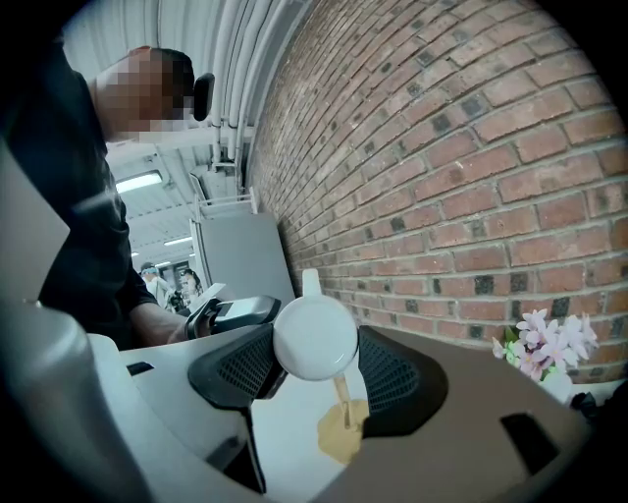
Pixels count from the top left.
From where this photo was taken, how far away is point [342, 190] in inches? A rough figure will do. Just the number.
20
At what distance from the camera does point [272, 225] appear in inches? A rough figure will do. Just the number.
39
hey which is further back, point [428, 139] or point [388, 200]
point [388, 200]
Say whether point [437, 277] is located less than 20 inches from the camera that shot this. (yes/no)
Yes
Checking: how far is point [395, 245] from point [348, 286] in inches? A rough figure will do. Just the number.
11
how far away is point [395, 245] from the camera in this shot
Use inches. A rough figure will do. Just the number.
15
